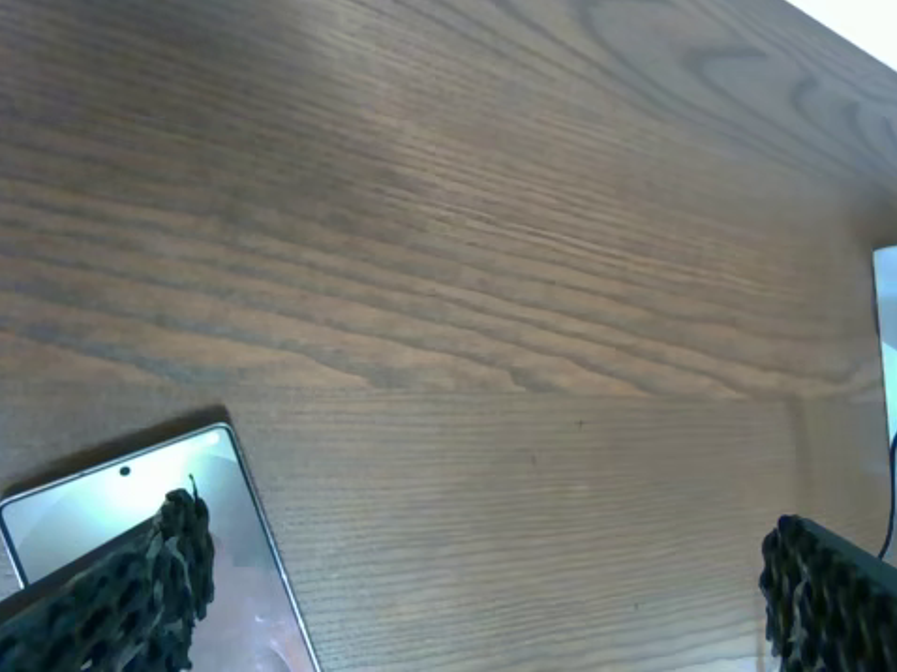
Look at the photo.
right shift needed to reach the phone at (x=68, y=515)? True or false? False
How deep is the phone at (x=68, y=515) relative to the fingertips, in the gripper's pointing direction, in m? 0.089
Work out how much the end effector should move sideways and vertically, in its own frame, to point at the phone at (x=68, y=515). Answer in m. left by 0.149, down by 0.076
